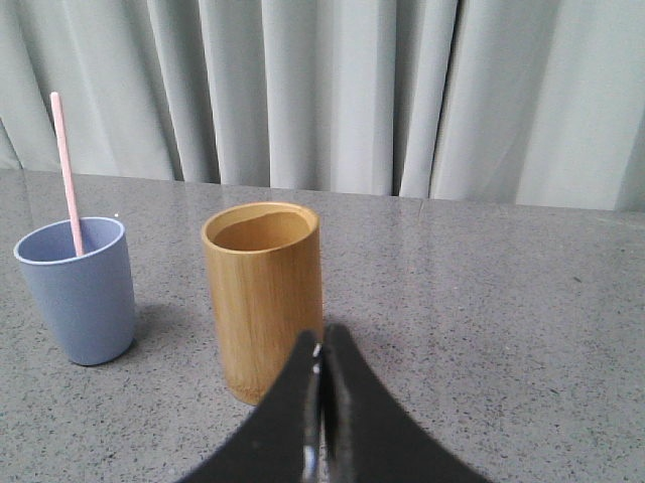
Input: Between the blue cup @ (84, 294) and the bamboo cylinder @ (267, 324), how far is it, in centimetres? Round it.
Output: 15
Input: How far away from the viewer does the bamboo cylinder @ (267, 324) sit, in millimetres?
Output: 325
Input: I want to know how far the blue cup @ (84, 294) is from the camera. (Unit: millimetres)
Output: 367
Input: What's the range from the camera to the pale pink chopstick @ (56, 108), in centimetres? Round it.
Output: 40
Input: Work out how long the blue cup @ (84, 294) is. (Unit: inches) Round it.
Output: 5
